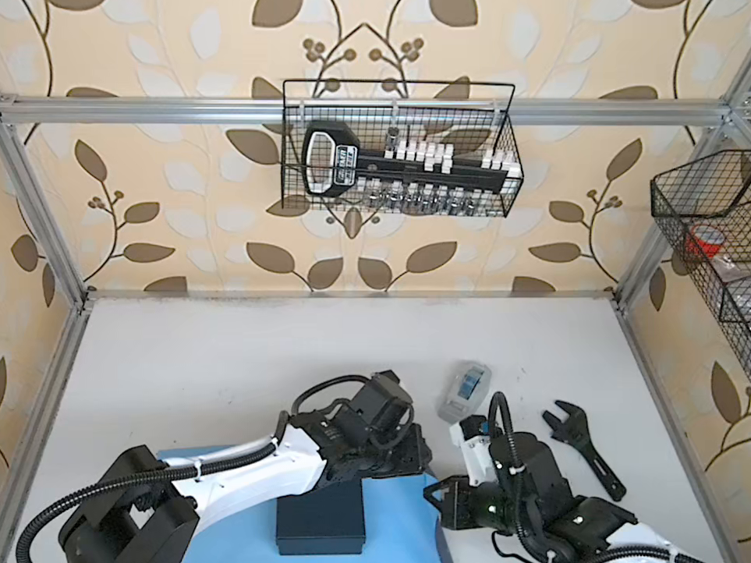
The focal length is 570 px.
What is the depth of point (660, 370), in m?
1.156
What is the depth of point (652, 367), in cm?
116.6
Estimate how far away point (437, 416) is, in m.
1.043
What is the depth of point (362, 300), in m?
1.237
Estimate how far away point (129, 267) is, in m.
1.208
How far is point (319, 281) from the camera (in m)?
1.236
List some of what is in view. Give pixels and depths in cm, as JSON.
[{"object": "dark blue gift box", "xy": [332, 522], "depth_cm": 84.2}, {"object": "grey tape dispenser", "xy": [466, 383], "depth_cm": 102.0}, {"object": "black adjustable wrench", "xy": [574, 429], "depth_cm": 100.4}]
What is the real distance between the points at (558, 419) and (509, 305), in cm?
30.6
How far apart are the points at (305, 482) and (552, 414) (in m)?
0.605
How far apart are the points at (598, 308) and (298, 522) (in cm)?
80.5
